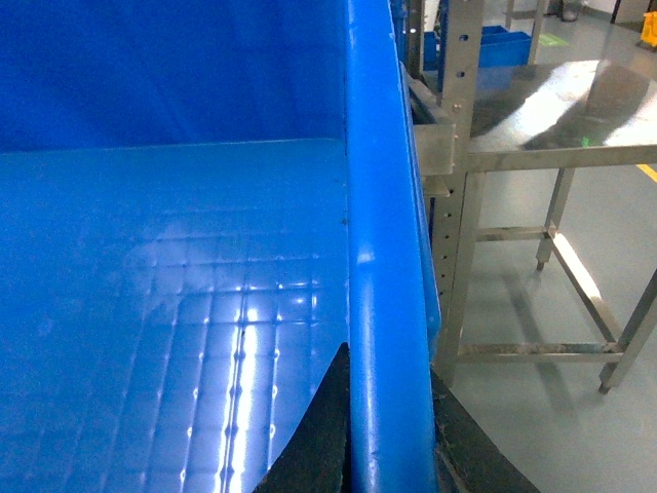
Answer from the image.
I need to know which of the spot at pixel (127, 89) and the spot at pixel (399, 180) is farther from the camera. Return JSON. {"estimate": "spot at pixel (127, 89)"}
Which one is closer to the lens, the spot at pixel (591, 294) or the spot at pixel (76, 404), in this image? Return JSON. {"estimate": "spot at pixel (76, 404)"}
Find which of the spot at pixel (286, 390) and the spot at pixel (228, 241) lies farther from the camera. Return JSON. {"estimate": "spot at pixel (228, 241)"}
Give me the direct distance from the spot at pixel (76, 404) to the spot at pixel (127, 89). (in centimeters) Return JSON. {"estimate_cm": 20.4}
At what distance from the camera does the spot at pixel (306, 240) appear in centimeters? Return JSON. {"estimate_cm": 28.2}
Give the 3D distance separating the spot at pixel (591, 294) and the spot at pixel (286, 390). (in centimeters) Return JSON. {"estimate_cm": 148.5}
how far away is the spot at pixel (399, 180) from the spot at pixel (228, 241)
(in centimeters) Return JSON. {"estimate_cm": 20.8}
